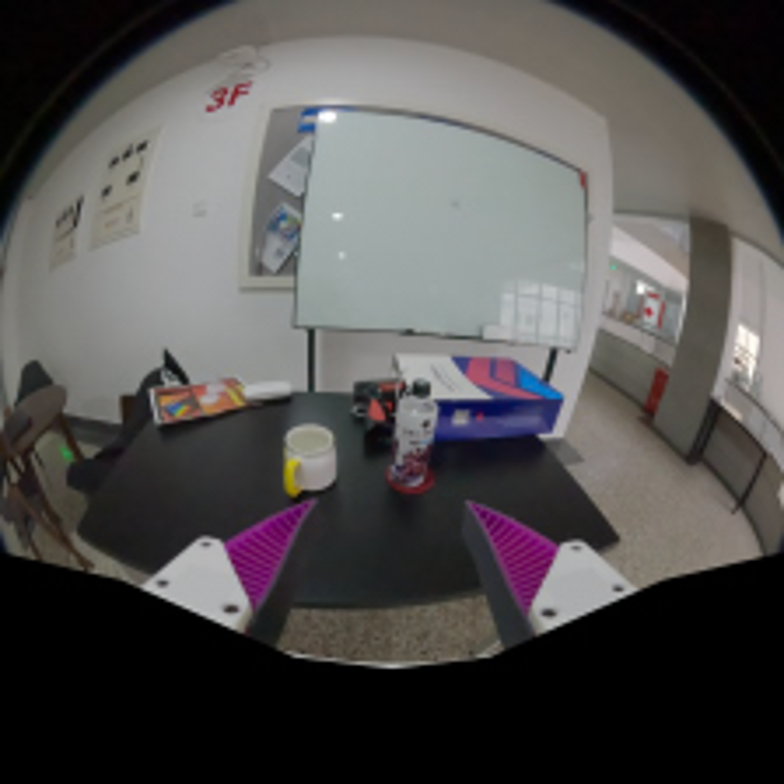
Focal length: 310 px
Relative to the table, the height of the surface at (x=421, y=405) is 6.5 inches.
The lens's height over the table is 15.0 inches.
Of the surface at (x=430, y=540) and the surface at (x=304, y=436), the surface at (x=304, y=436) is higher.
